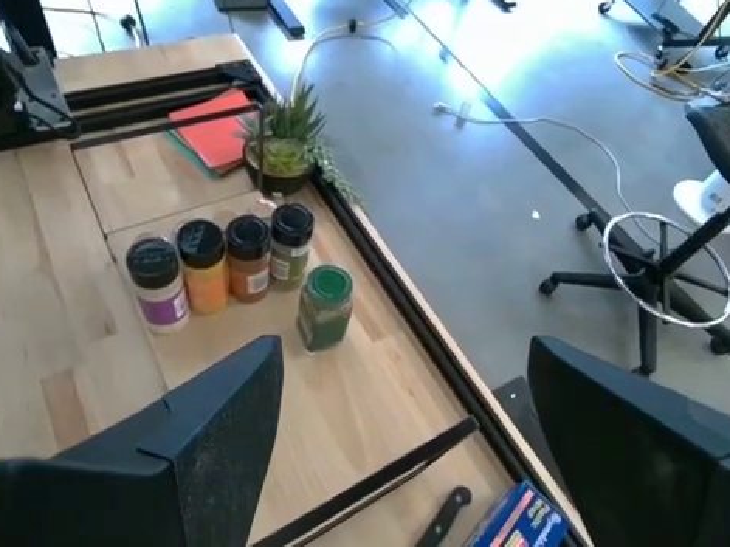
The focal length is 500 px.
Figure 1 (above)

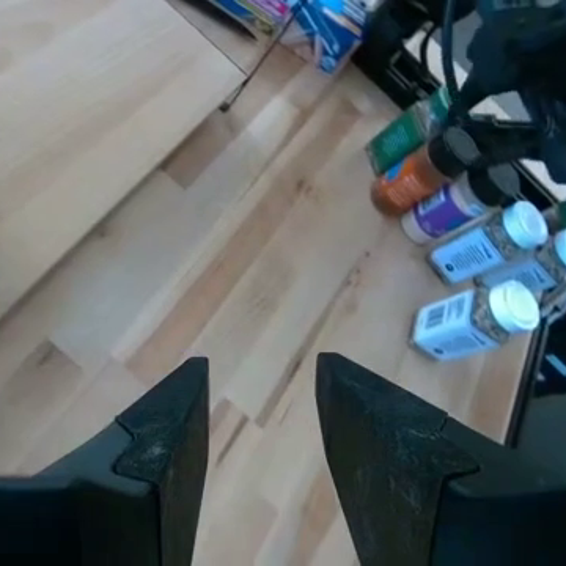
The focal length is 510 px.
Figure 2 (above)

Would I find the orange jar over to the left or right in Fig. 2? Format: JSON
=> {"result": "right"}
